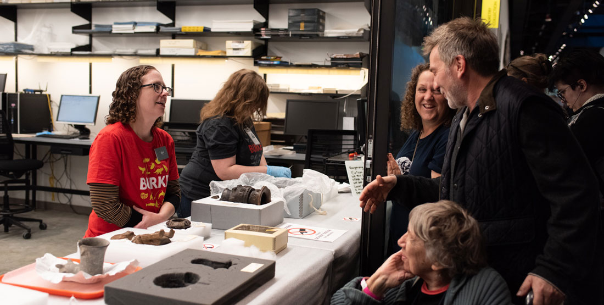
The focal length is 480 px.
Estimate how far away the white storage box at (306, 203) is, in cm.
212.5
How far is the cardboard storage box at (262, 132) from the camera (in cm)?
499.6
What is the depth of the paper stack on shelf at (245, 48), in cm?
503.5
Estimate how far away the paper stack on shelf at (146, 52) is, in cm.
536.1
